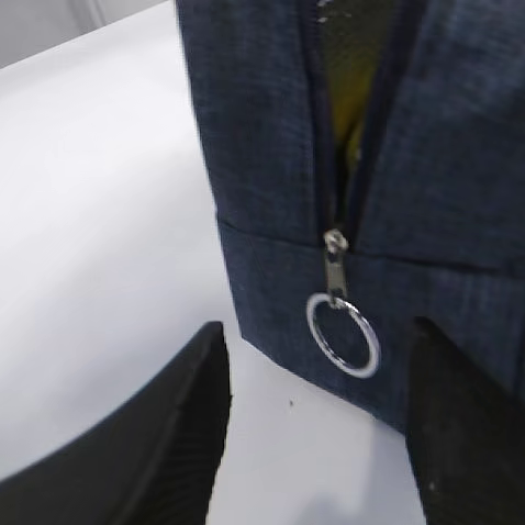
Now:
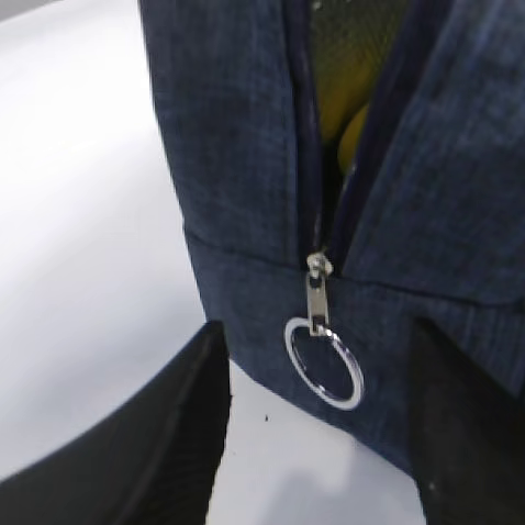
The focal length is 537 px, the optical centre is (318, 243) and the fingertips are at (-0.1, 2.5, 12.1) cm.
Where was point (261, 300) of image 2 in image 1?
[286, 279]
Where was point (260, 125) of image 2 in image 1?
[281, 117]
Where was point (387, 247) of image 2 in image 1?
[392, 218]
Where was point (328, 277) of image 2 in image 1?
[344, 253]
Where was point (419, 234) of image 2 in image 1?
[417, 202]
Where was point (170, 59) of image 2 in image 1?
[205, 64]
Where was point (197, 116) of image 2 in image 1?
[228, 112]
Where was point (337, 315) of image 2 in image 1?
[353, 289]
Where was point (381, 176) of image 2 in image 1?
[383, 149]
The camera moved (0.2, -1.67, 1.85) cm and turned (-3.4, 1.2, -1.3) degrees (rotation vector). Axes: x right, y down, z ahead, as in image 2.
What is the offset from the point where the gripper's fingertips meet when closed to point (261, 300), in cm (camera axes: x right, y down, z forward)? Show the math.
Same point in image 1: (286, 279)
Lens distortion: small
Corrected for the turn = (286, 279) rotated by (3.4, -1.2, 1.3) degrees = (274, 246)
Disparity in y = 246 − 300 = -54 px
Pixels from centre = 246 − 243 = 3 px
Depth = (focal length × move down − pixels from centre × move ahead) / disparity = (537 × (-1.67) − 3 × 1.85) / (-54) = (-896.79 − 5.55) / (-54) = -902.34 / (-54) = 16.7 cm
Right of the camera = (x − centre x) × depth / focal length = (261 − 318) × 16.7 / 537 = -1.8 cm
Down from the camera = (y − centre y) × depth / focal length = (300 − 243) × 16.7 / 537 = 1.8 cm
From the fingertips = (right, down, depth) − fingertips = (-1.8, 1.8, 16.7) − (-0.1, 2.5, 12.1) = (-1.7, -0.7, 4.6) cm
If I closed now, would that point be between the fingertips? no
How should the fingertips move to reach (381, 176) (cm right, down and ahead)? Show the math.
Same point in image 1: (383, 149)
Lens distortion: small
Corrected for the turn = (383, 149) rotated by (3.4, -1.2, 1.3) degrees = (375, 117)
Disparity in y = 117 − 176 = -59 px
Pixels from centre = 117 − 243 = -126 px
Depth = (focal length × move down − pixels from centre × move ahead) / disparity = (537 × (-1.67) − (-126) × 1.85) / (-59) = (-896.79 − (-233.1)) / (-59) = -663.69 / (-59) = 11.2 cm
Right of the camera = (x − centre x) × depth / focal length = (381 − 318) × 11.2 / 537 = 1.3 cm
Down from the camera = (y − centre y) × depth / focal length = (176 − 243) × 11.2 / 537 = -1.4 cm
From the fingertips = (right, down, depth) − fingertips = (1.3, -1.4, 11.2) − (-0.1, 2.5, 12.1) = (1.4, -3.9, -0.9) cm
If I closed now, would that point be between the fingertips? no
